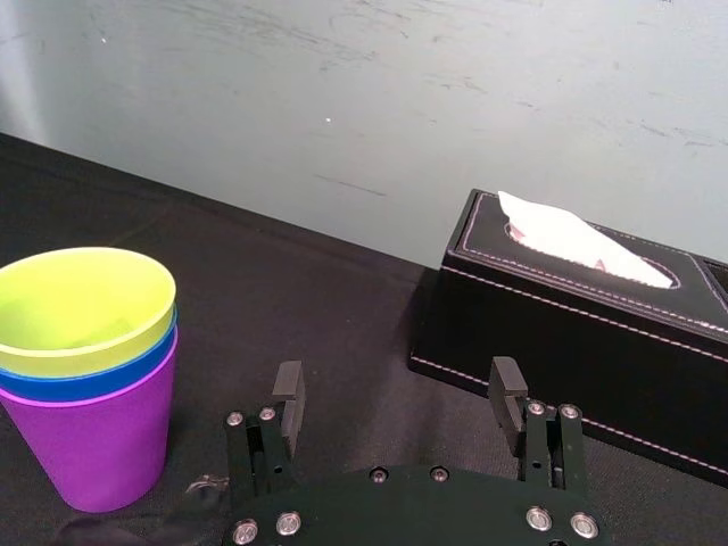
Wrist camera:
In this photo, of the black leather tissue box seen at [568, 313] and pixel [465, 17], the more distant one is pixel [465, 17].
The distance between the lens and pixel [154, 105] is 74.7cm.
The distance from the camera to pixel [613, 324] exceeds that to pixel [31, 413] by 10.1cm.
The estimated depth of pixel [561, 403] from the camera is 28.1cm.
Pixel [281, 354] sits 30.0cm from the camera.
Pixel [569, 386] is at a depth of 27.4cm.
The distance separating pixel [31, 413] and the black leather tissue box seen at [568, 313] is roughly 24.7cm.
